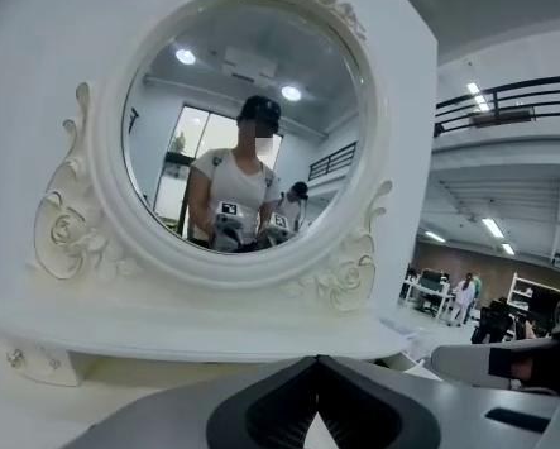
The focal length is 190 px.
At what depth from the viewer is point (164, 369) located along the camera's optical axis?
0.236 meters

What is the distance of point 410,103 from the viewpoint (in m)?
0.439

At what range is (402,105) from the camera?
0.425 metres

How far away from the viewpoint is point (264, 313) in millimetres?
324

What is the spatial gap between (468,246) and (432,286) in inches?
57.34

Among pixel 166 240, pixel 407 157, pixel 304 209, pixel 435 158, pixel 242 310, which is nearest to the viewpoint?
pixel 166 240

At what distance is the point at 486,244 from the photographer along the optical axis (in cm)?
284.6

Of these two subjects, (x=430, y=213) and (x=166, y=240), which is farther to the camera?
(x=430, y=213)

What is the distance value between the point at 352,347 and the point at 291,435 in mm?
248

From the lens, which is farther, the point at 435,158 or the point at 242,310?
the point at 435,158

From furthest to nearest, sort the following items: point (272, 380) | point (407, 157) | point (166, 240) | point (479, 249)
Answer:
point (479, 249)
point (407, 157)
point (166, 240)
point (272, 380)

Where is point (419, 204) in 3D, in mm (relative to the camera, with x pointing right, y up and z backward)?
(413, 77, -489)

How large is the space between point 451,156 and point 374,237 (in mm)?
2572

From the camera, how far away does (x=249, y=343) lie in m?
0.231

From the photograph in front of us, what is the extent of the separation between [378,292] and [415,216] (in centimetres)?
25.9

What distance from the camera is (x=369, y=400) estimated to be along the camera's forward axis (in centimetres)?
4.5

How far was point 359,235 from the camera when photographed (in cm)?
36.3

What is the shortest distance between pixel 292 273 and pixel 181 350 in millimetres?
207

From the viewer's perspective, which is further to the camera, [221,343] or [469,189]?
[469,189]

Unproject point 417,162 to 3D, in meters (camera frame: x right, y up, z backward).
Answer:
(0.391, 0.200, -0.472)

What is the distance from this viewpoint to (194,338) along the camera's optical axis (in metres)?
0.217

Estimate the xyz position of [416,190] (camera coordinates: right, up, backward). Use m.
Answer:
(0.392, 0.116, -0.478)

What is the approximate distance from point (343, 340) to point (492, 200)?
401.4cm
